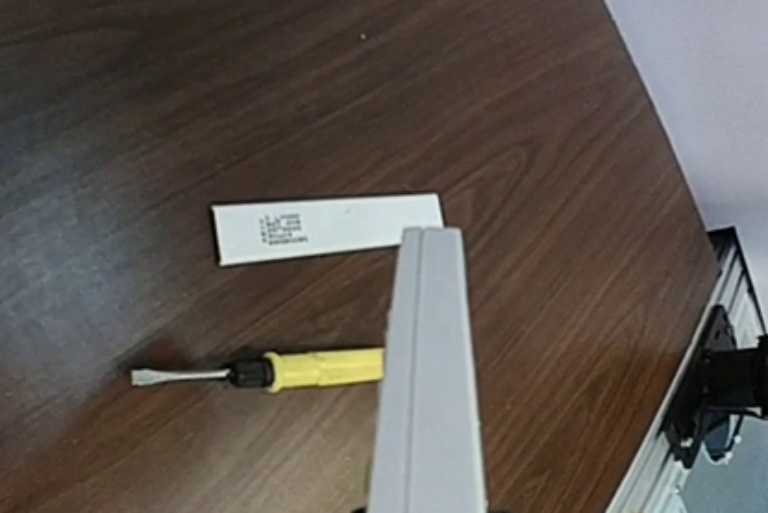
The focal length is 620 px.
the white printed strip at (x=254, y=232) span across: 0.028 m
measured distance the white printed strip at (x=254, y=232) to the screwdriver at (x=274, y=373): 0.070 m
